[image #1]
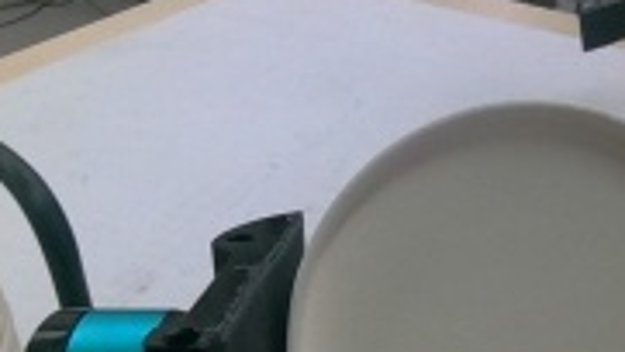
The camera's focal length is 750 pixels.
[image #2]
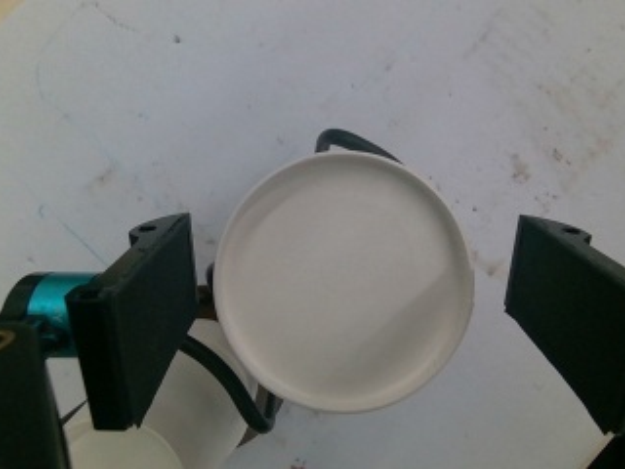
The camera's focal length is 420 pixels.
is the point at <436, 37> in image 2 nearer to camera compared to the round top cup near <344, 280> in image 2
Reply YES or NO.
NO

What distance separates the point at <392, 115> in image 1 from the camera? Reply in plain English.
Around 48.3 cm.

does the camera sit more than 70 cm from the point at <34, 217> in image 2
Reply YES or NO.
NO

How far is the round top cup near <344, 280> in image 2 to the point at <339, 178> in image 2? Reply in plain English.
Around 2.4 cm, point to point.

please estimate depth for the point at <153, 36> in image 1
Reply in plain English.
I'd say 59.4 cm.

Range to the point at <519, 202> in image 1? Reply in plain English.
It's about 8.2 cm away.

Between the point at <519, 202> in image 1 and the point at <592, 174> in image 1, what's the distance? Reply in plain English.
approx 0.9 cm

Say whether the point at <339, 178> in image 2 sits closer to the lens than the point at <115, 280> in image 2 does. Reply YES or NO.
NO

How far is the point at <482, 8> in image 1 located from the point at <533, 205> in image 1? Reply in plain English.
Around 63.3 cm, point to point.

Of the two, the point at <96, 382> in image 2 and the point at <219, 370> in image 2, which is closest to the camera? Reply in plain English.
the point at <96, 382> in image 2

